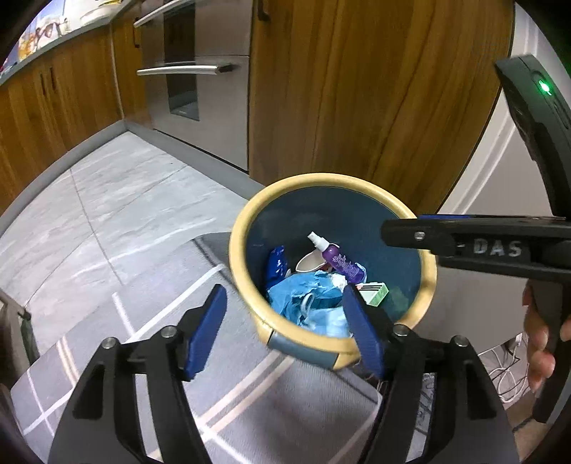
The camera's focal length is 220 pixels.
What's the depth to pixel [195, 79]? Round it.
Around 46cm
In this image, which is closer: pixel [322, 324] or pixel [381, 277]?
Pixel [322, 324]
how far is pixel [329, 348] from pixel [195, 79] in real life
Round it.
Around 66cm
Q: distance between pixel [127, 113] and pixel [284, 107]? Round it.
Around 108cm
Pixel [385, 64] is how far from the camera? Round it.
Around 23cm
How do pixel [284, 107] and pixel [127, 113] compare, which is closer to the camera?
Pixel [284, 107]
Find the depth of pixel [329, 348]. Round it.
Around 17cm
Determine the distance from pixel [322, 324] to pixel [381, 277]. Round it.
Around 16cm
